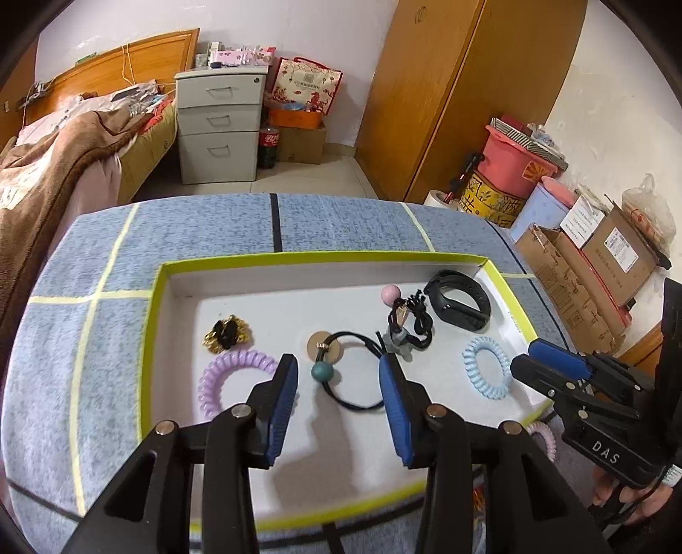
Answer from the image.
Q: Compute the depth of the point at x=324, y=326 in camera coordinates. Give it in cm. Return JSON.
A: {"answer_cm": 17.6}
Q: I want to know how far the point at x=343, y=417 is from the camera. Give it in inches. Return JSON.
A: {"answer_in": 5.5}
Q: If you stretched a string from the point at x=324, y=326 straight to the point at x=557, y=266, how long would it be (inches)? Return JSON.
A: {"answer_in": 25.8}
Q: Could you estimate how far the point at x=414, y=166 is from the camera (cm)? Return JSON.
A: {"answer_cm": 92.0}
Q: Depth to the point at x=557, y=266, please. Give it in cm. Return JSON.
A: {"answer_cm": 48.8}
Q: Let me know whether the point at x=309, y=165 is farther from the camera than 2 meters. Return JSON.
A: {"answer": false}
